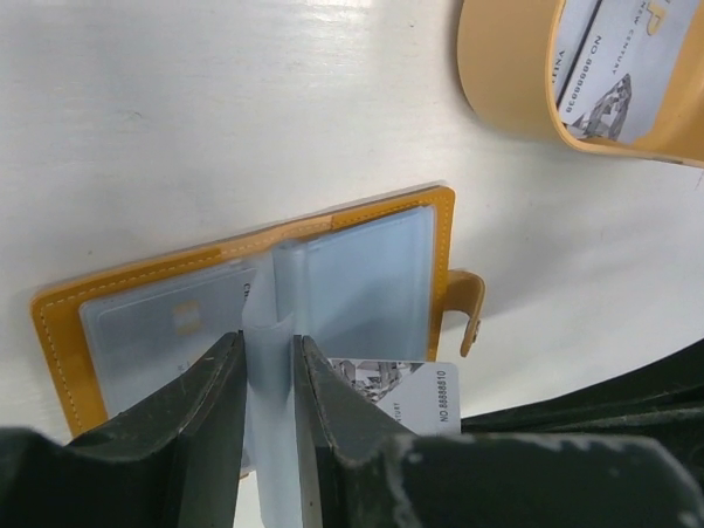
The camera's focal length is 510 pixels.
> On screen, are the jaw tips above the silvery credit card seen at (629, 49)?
no
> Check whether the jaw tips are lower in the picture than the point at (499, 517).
no
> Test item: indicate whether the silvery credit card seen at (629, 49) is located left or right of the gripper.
right
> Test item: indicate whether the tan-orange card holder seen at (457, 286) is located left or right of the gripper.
right
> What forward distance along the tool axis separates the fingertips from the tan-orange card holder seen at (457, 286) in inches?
2.5
